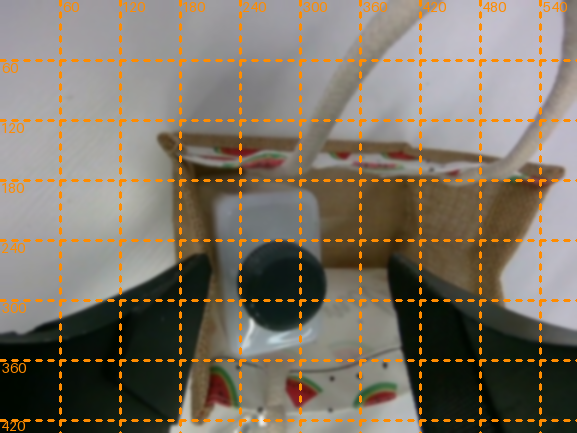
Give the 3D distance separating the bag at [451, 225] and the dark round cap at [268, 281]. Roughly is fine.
170 millimetres.

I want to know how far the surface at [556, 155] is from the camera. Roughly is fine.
403 millimetres.

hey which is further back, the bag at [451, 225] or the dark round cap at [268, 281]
The bag.

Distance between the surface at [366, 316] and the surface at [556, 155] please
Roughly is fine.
327 millimetres.

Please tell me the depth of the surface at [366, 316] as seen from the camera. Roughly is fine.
252 millimetres.

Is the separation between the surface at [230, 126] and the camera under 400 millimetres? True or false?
True.

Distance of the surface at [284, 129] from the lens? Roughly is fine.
308 millimetres.

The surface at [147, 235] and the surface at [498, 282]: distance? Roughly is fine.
259 millimetres.

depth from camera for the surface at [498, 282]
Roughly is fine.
209 millimetres.

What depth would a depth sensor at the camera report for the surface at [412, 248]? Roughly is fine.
305 millimetres.

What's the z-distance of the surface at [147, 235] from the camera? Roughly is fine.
292 millimetres.

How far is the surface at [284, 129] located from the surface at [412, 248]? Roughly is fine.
153 millimetres.

